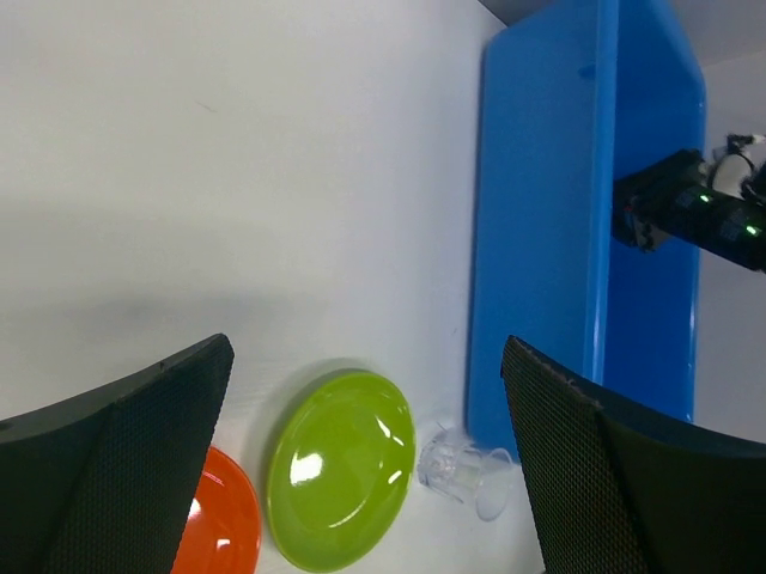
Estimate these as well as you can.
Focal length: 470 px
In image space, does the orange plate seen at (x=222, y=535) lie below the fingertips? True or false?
True.

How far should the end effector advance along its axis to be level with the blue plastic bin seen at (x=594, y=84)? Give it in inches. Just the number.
11.9

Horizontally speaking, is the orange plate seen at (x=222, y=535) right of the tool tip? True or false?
False.

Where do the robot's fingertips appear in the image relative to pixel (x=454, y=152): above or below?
Below.

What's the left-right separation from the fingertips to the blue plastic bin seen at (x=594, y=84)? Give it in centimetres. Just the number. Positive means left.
-18.0

